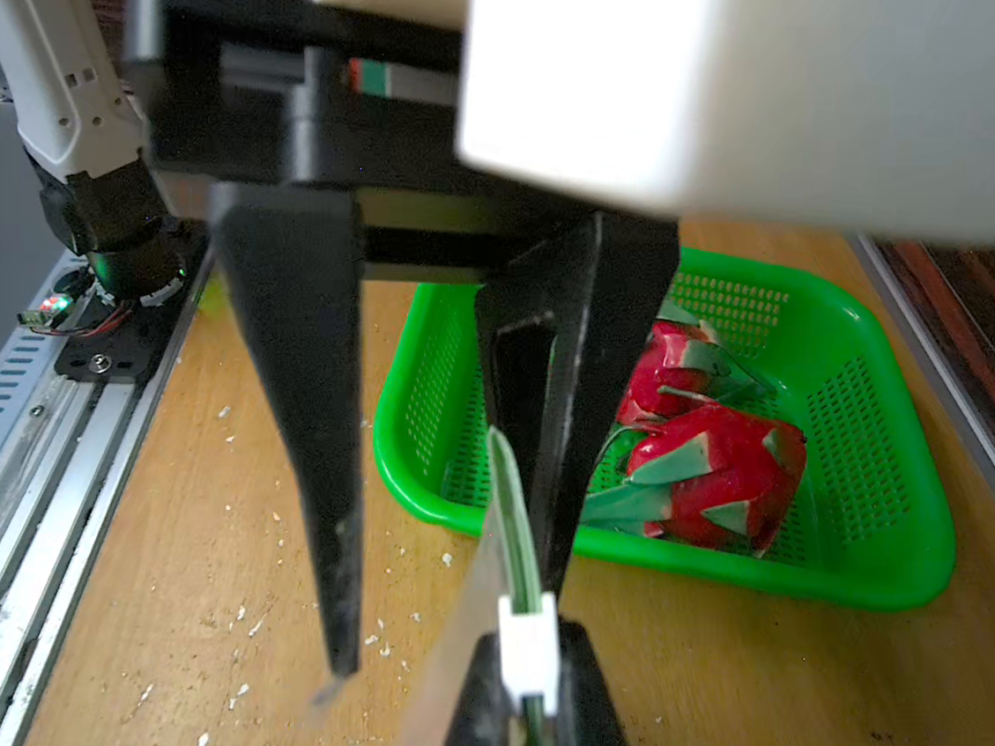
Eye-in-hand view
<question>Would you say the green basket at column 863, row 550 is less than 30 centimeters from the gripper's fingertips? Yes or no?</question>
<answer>no</answer>
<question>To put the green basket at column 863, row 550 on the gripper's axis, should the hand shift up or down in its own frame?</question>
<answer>down</answer>
